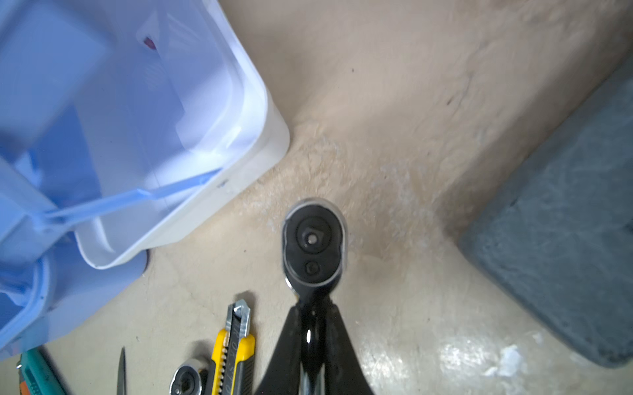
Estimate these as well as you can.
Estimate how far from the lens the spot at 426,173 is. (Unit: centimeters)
14cm

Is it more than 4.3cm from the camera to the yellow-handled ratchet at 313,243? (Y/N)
Y

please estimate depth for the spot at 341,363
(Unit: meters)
0.06m

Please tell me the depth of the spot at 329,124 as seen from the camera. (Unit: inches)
6in

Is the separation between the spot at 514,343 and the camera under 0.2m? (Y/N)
Y

